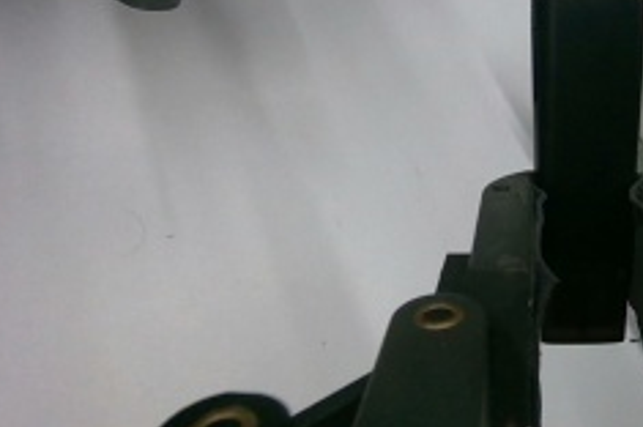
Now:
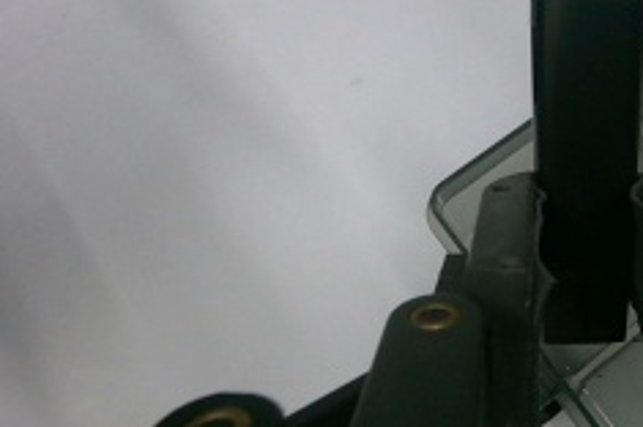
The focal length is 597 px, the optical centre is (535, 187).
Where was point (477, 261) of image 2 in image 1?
on the gripper
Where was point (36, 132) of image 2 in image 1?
out of view
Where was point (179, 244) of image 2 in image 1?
[356, 28]
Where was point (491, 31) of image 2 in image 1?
out of view
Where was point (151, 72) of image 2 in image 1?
out of view
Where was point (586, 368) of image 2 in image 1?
hidden
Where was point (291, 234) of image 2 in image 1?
[433, 43]
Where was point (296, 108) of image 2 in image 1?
out of view
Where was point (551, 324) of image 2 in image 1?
on the gripper
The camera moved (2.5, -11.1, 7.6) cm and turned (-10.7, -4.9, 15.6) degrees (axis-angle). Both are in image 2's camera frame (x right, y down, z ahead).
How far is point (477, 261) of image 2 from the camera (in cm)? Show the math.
Match in image 1: it moves with the camera, so can't triangulate
Depth by eye ~ 7.7 cm
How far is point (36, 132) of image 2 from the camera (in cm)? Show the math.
Match in image 1: out of view, so can't triangulate
Depth by eye ~ 18.5 cm
